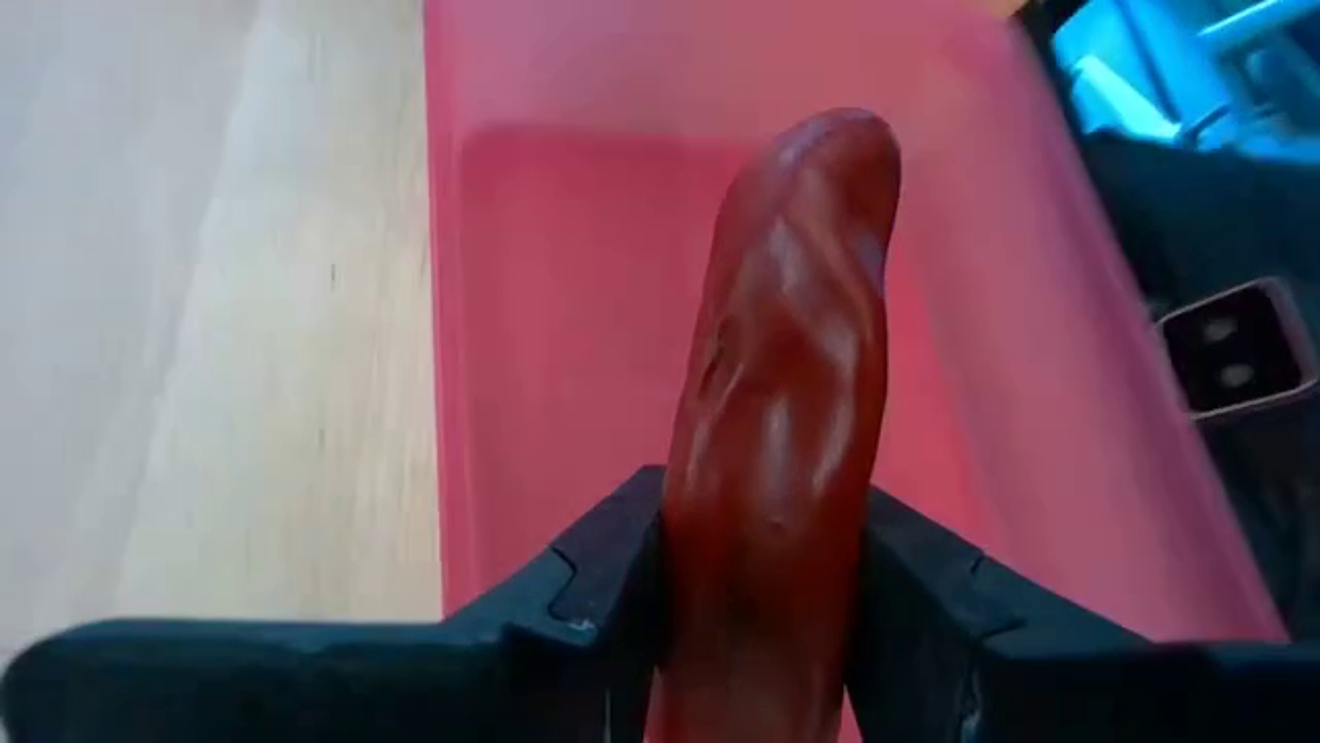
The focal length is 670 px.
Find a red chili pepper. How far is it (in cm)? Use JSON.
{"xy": [780, 405], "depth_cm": 8.0}
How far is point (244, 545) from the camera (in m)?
0.159
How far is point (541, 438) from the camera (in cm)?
19.2
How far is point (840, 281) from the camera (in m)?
0.083
